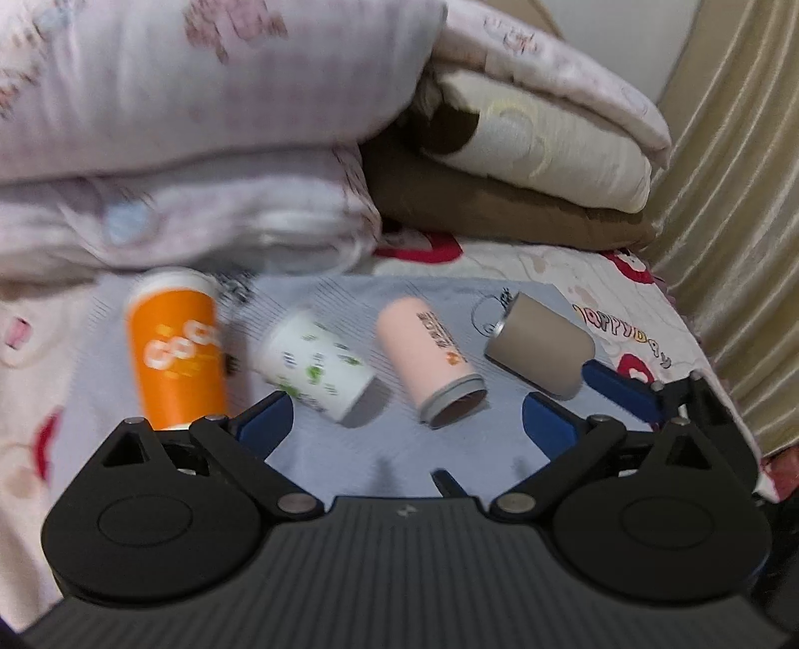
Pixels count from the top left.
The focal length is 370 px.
From the camera's view, compared with the pink cup @ <442, 384>, is the orange cup @ <173, 334> right or left?
Left.
Which side of the image would the white leaf-print paper cup @ <300, 357> move toward on its way to the pink cup @ <442, 384>, the left or the right?
Right.
Is the pink cup @ <442, 384> too wide to fit between gripper fingers opened all the way to 4cm? Return a boolean.
True
